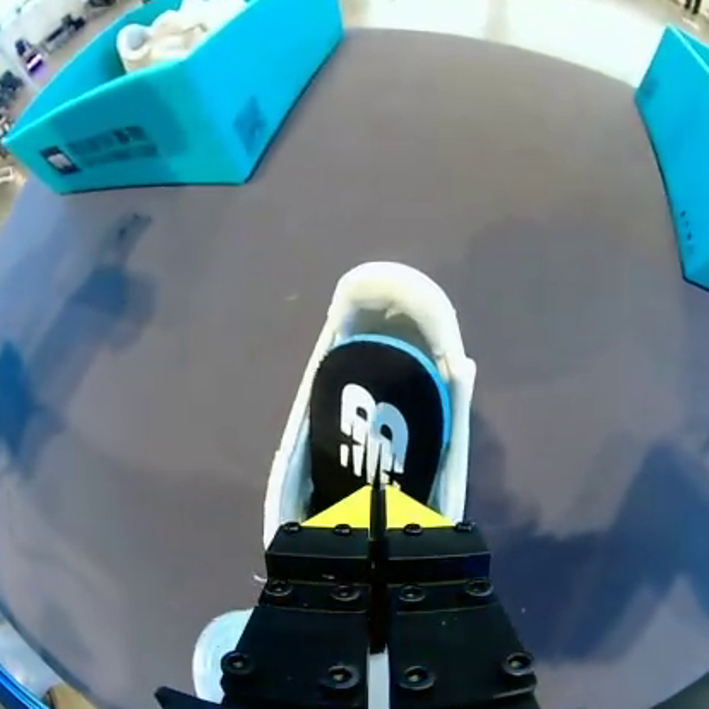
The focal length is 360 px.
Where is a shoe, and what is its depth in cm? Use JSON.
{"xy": [381, 410], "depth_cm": 12.8}
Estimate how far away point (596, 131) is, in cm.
28.2
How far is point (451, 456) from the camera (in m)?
0.127
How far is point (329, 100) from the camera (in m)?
0.306
